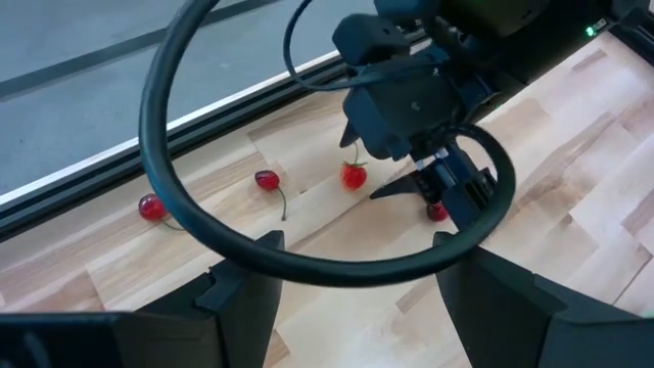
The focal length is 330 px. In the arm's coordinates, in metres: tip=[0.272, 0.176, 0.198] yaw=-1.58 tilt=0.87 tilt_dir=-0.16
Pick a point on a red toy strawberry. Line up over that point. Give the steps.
Red toy strawberry: pixel (353, 172)
Spot straight below the gripper: (304, 322)
Error right in the picture ~ 0.042 m
Error up in the picture ~ 0.139 m
Picture right, in the arm's axes = (cos(yaw), sin(yaw)) = (cos(-1.58), sin(-1.58)) = (-0.009, -1.000)
Picture up, in the arm's axes = (-sin(yaw), cos(yaw)) = (1.000, -0.009)
Move = error right * picture right + error up * picture up = 0.042 * (-0.009, -1.000) + 0.139 * (1.000, -0.009) = (0.139, -0.043) m
New position = tip + move = (0.272, 0.176) + (0.139, -0.043) = (0.411, 0.133) m
Length of the move = sqrt(0.139**2 + (-0.043)**2) = 0.145 m
Already lined up (within 0.02 m)? 0.145 >= 0.02, so no
